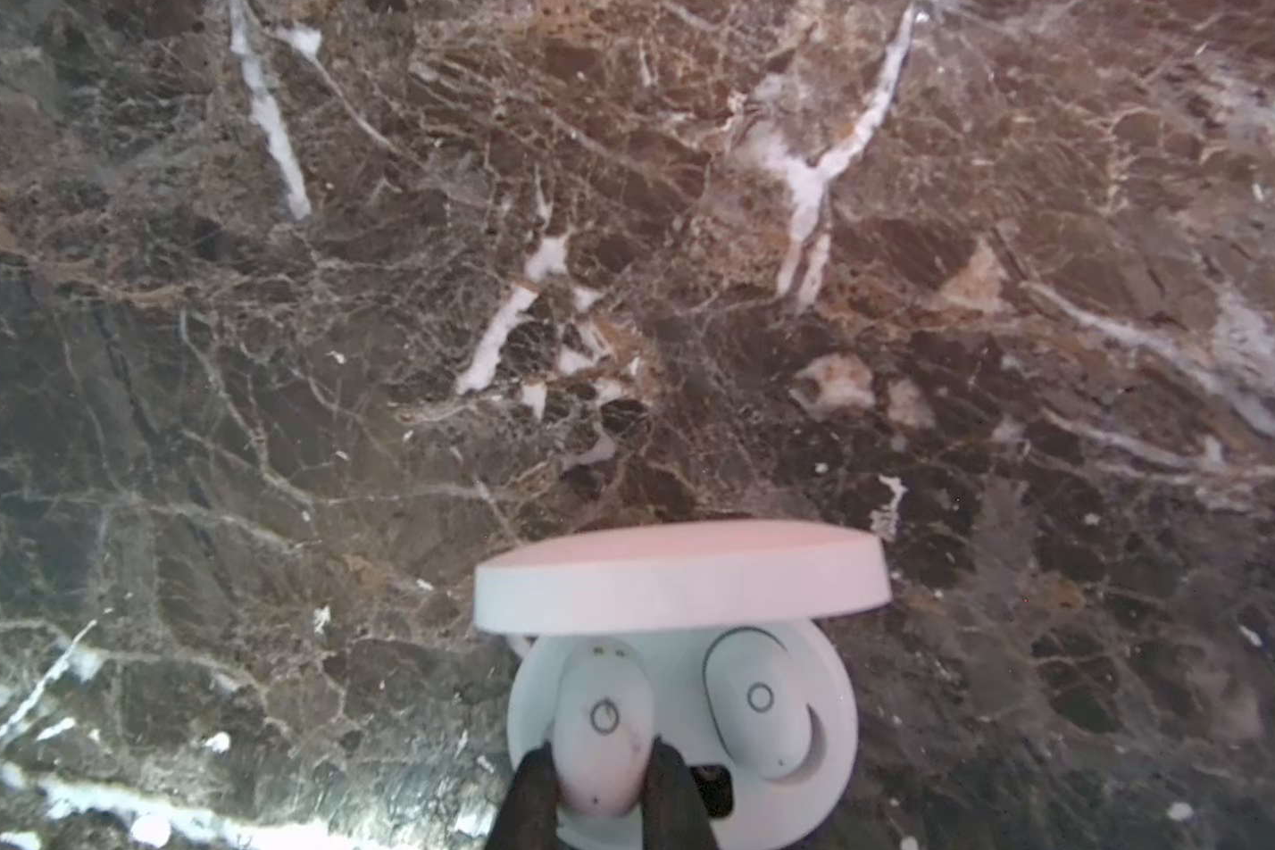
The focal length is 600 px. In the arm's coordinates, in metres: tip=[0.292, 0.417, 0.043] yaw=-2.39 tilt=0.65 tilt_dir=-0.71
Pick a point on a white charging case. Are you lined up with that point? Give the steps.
White charging case: at (669, 585)
Spot straight below the gripper: (587, 779)
Gap right in the image ≈ 0.012 m
Gap up in the image ≈ 0.029 m
Image right, in the arm's axes = (cos(yaw), sin(yaw)) = (cos(-2.39), sin(-2.39)) = (-0.731, -0.683)
Image up, in the arm's axes = (-sin(yaw), cos(yaw)) = (0.683, -0.731)
Move = gap right * image right + gap up * image up = 0.012 * (-0.731, -0.683) + 0.029 * (0.683, -0.731) = (0.011, -0.029) m
Goal = tip + move = (0.292, 0.417) + (0.011, -0.029) = (0.303, 0.388) m
Distance to move = sqrt(0.011^2 + (-0.029)^2) = 0.031 m
Lined up (within 0.02 m)? 0.031 >= 0.02, so no
